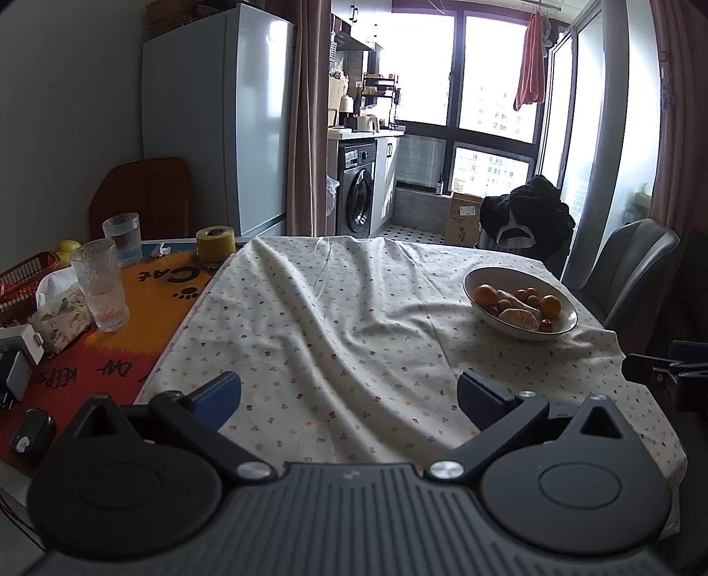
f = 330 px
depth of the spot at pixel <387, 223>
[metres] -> 2.963
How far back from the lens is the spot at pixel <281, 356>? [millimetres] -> 394
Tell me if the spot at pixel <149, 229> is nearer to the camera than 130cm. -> yes
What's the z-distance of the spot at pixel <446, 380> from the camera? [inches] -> 14.7
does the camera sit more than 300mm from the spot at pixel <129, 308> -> yes
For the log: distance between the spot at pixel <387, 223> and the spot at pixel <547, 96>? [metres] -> 1.910
